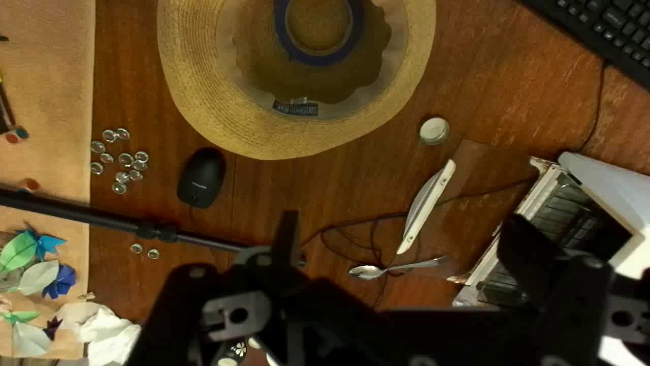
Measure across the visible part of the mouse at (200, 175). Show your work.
Actual size ≈ 5.9 cm
Edge pixels: (184, 168), (221, 185)
Size in the image = √((221 - 184)² + (185 - 168)²) = 41 px
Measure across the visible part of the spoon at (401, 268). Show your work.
Actual size ≈ 17.3 cm
Edge pixels: (350, 274), (440, 264)
Size in the image = √((440 - 350)² + (274 - 264)²) = 91 px
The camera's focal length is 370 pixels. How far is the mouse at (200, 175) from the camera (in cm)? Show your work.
Distance = focal length · actual size / size in the image = 370 · 5.9 / 41 = 53.2 cm
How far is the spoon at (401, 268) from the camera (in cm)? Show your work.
Distance = focal length · actual size / size in the image = 370 · 17.3 / 91 = 70.3 cm
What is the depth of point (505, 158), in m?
0.594
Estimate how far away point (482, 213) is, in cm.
65.0
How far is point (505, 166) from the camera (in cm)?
60.1
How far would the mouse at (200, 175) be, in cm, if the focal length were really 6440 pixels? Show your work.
Distance = focal length · actual size / size in the image = 6440 · 5.9 / 41 = 926.7 cm
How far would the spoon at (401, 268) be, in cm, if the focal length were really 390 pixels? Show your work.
Distance = focal length · actual size / size in the image = 390 · 17.3 / 91 = 74.1 cm
